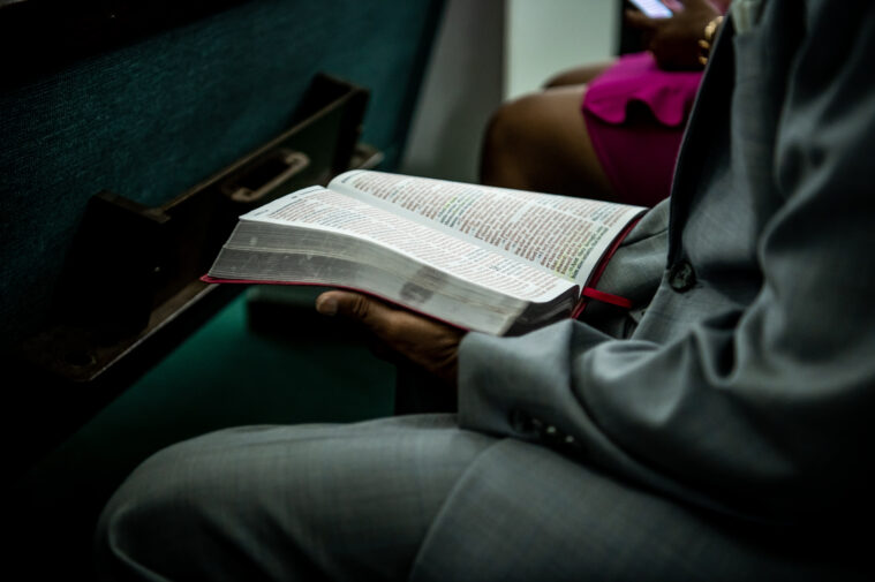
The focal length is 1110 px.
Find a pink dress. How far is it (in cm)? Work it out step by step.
Position in the image: (639, 125)
Endpoints: (635, 203), (642, 53)
Apparent size = sqrt((642 - 635)^2 + (203 - 53)^2) = 150 px
Actual size: about 15.4 cm
Depth = focal length * actual size / apparent size = 1110 * 15.4 / 150 = 114.0 cm
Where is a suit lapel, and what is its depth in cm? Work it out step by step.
Position in the image: (701, 133)
Endpoints: (669, 262), (731, 17)
Apparent size = sqrt((731 - 669)^2 + (262 - 17)^2) = 253 px
Actual size: about 16.4 cm
Depth = focal length * actual size / apparent size = 1110 * 16.4 / 253 = 72.0 cm
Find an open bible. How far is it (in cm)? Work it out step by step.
Position in the image: (435, 247)
Endpoints: (231, 236), (608, 257)
Apparent size = sqrt((608 - 231)^2 + (257 - 236)^2) = 378 px
Actual size: about 25.8 cm
Depth = focal length * actual size / apparent size = 1110 * 25.8 / 378 = 75.8 cm
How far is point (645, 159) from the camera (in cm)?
112.3
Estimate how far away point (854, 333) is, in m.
0.571
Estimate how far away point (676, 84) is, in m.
1.142
